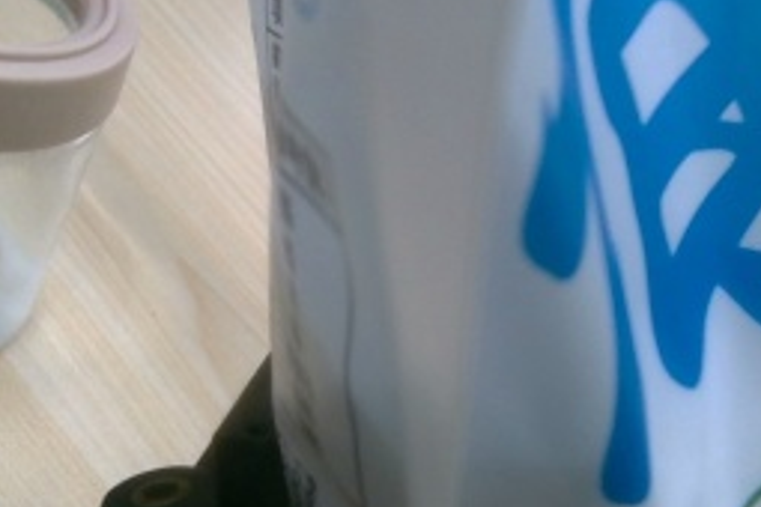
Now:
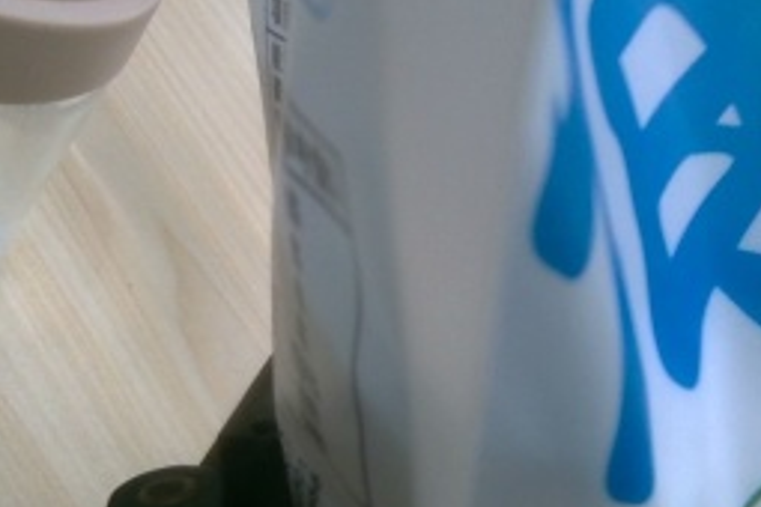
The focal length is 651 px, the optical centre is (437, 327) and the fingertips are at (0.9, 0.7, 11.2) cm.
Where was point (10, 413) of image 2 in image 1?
[57, 430]
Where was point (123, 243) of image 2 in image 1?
[143, 275]
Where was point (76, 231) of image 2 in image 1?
[101, 270]
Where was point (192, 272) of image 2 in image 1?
[209, 297]
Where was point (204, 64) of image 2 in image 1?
[205, 112]
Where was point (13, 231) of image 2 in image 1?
[42, 269]
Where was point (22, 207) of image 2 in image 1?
[47, 247]
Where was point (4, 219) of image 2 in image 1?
[32, 259]
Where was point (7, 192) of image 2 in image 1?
[31, 232]
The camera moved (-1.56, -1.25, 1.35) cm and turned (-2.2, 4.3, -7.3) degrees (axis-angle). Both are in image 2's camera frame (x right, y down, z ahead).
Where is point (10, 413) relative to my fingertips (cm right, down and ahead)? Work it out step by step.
Match in image 1: (57, 430)
Lens distortion: small
With the camera's turn undone = (57, 430) rotated by (2.2, -4.3, 7.3) degrees = (-19, 355)
Parallax in y = 355 - 413 = -58 px
Pixels from centre = 355 - 327 = 28 px
Depth = (focal length · move down - pixels from centre · move ahead) / parallax = (651 · (-1.25) - 28 · 1.35) / (-58) = (-813.75 - 37.8) / (-58) = -851.55 / (-58) = 14.7 cm
Right of the camera = (x - centre x) · depth / focal length = (10 - 437) · 14.7 / 651 = -9.6 cm
Down from the camera = (y - centre y) · depth / focal length = (413 - 327) · 14.7 / 651 = 1.9 cm
Offset = (right, down, depth) - fingertips = (-9.6, 1.9, 14.7) - (0.9, 0.7, 11.2) = (-10.5, 1.2, 3.5) cm
Between the fingers? no
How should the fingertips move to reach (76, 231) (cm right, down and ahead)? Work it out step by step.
Match in image 1: (101, 270)
Lens distortion: small
With the camera's turn undone = (101, 270) rotated by (2.2, -4.3, 7.3) degrees = (47, 194)
Parallax in y = 194 - 231 = -37 px
Pixels from centre = 194 - 327 = -133 px
Depth = (focal length · move down - pixels from centre · move ahead) / parallax = (651 · (-1.25) - (-133) · 1.35) / (-37) = (-813.75 - (-179.55)) / (-37) = -634.2 / (-37) = 17.1 cm
Right of the camera = (x - centre x) · depth / focal length = (76 - 437) · 17.1 / 651 = -9.5 cm
Down from the camera = (y - centre y) · depth / focal length = (231 - 327) · 17.1 / 651 = -2.5 cm
Offset = (right, down, depth) - fingertips = (-9.5, -2.5, 17.1) - (0.9, 0.7, 11.2) = (-10.4, -3.2, 5.9) cm
Between the fingers? no
